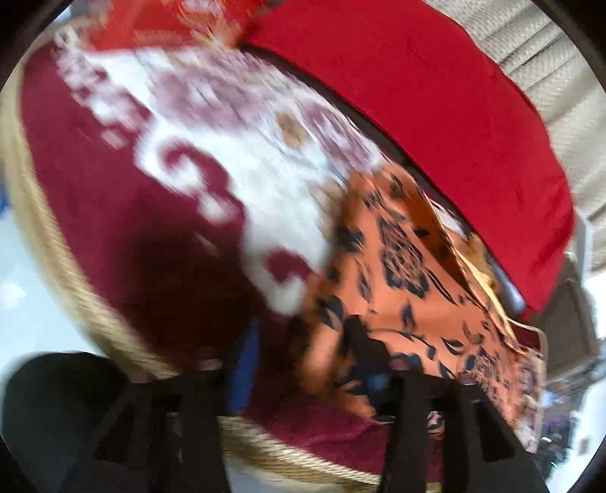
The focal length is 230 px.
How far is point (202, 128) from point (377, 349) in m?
0.184

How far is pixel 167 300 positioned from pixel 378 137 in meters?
0.467

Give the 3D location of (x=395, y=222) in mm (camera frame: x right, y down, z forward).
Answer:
(87, -34, 206)

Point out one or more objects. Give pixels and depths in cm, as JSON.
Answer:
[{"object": "red cushion", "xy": [436, 124], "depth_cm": 38.5}, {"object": "maroon-and-white patterned rug", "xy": [159, 242], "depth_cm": 10.2}]

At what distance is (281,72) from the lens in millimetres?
306

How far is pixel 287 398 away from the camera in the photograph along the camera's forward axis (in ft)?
0.334

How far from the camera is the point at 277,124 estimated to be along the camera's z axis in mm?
203

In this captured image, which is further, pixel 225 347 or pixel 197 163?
pixel 197 163

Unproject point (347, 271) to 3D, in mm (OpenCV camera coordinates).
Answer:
(27, 8, 139)

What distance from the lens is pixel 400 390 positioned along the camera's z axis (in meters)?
0.062

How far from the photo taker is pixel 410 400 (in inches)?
2.13

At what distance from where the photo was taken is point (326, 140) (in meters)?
0.241

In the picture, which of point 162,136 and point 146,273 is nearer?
point 146,273

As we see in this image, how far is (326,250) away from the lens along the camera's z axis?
0.162m

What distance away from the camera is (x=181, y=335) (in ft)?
0.302

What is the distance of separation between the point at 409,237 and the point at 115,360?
24.3 centimetres

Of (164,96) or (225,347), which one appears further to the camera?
(164,96)

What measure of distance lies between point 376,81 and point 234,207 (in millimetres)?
463
